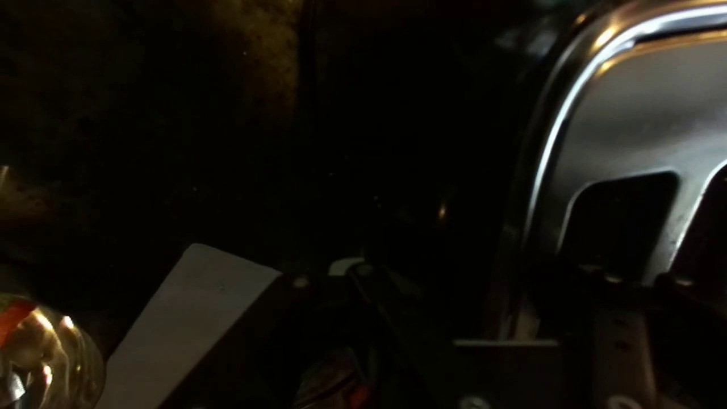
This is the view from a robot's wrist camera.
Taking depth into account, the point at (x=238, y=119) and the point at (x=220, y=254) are 9.4 cm apart.
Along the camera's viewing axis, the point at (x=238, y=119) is 24.3 cm out.
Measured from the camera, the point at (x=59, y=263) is 23.7 cm away.
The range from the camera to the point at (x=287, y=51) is 23.7 cm.
